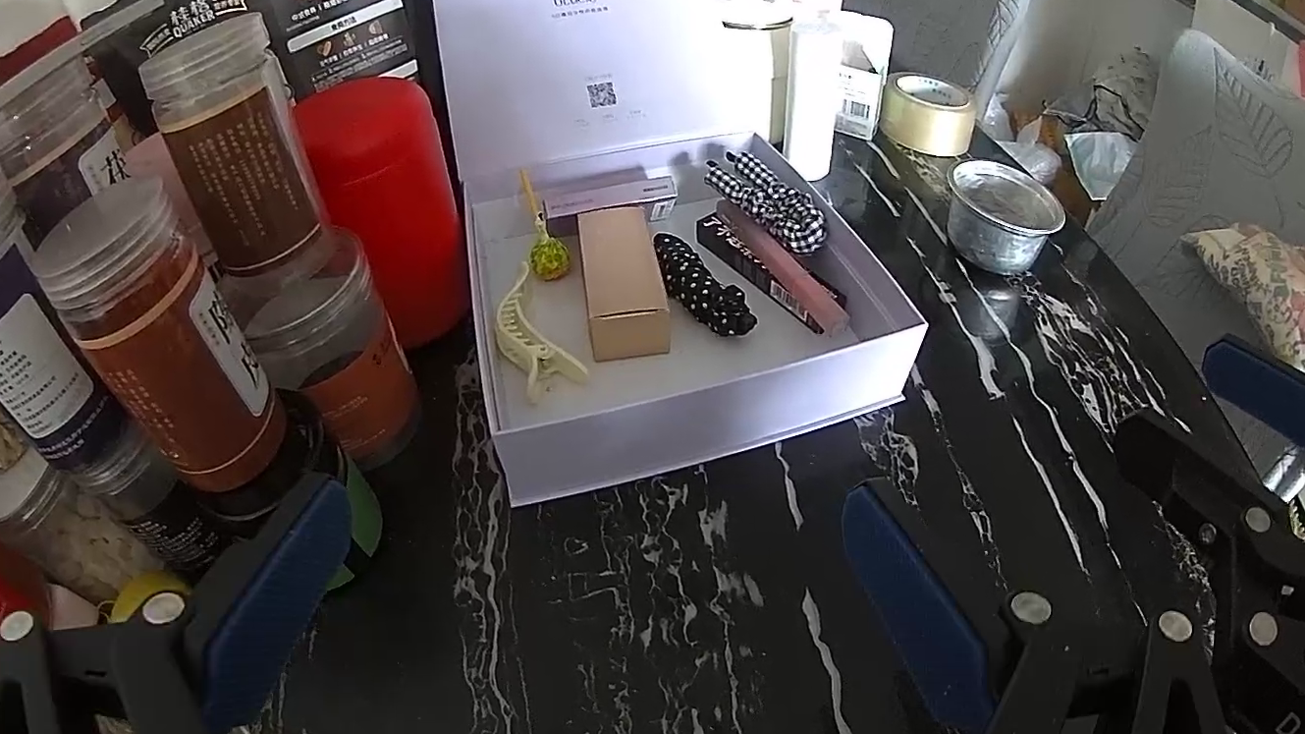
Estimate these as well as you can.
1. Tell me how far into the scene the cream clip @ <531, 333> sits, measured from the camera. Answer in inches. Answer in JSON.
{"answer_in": 13.5}
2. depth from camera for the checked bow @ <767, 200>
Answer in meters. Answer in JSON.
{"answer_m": 0.380}
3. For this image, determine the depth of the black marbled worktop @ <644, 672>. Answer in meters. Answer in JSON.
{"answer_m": 0.219}
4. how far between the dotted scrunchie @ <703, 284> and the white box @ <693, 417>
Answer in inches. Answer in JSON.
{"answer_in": 4.1}
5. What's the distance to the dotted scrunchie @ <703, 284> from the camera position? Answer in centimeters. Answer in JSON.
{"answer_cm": 34.9}
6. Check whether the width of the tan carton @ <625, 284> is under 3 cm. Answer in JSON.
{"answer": false}
